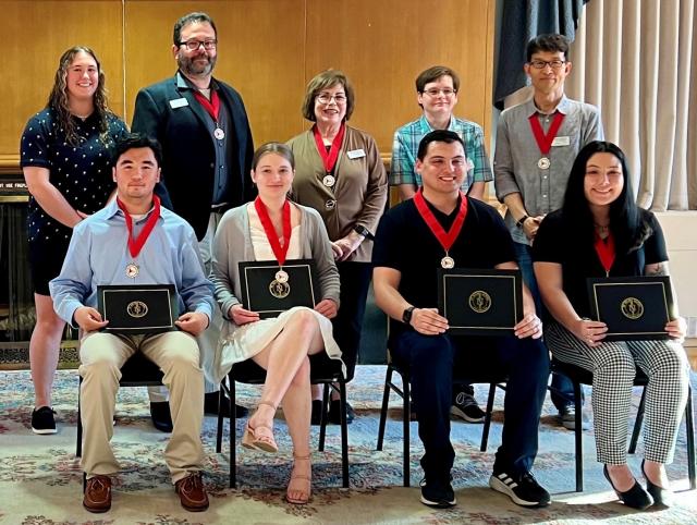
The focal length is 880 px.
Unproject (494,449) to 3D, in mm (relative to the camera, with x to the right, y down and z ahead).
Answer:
(584, 744, 3500)

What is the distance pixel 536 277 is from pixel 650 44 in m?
2.75

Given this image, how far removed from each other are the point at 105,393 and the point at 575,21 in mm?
3659

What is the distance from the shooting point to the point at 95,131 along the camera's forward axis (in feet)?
11.8

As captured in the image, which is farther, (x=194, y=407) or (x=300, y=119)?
(x=300, y=119)

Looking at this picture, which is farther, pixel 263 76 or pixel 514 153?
pixel 263 76

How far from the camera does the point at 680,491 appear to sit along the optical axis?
3.07 m

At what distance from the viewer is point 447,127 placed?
388 centimetres

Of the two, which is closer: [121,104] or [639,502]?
[639,502]

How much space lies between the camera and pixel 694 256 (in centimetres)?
541

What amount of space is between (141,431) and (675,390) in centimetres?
211

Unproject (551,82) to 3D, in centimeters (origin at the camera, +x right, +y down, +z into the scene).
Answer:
(86, -76, 371)

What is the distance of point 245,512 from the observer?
279cm

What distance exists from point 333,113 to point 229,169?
495mm

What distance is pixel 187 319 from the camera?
302cm

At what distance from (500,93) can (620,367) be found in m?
2.57

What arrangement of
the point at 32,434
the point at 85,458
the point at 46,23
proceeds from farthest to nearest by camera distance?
the point at 46,23 → the point at 32,434 → the point at 85,458

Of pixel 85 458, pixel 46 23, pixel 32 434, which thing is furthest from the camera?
pixel 46 23

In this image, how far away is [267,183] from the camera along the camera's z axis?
3244 mm

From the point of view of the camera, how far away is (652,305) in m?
3.00

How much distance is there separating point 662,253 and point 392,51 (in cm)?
225

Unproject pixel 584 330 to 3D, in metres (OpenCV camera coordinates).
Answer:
(0.80, 0.23, 2.98)

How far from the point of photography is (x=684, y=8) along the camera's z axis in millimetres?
5344
